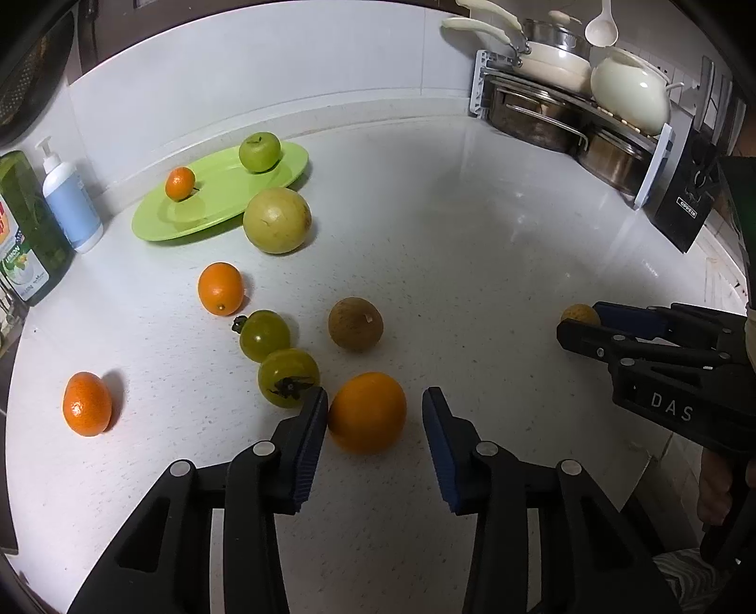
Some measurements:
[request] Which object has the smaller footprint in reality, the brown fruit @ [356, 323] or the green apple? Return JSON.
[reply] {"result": "brown fruit"}
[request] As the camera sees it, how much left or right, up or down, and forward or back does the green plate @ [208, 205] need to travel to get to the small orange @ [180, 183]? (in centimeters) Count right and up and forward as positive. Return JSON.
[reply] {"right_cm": -4.4, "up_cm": 3.3, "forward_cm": -0.7}
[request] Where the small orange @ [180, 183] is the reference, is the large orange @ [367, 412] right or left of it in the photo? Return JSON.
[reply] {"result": "right"}
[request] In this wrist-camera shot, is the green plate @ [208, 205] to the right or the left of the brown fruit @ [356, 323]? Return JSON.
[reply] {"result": "left"}
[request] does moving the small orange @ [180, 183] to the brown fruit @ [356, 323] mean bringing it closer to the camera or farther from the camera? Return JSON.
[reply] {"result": "closer"}
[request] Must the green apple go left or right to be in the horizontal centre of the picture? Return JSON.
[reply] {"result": "right"}
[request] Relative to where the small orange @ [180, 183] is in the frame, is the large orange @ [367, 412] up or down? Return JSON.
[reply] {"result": "down"}
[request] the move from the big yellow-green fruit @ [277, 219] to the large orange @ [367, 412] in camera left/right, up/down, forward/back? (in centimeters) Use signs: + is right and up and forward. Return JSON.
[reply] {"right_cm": 6.2, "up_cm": -10.1, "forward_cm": -7.4}
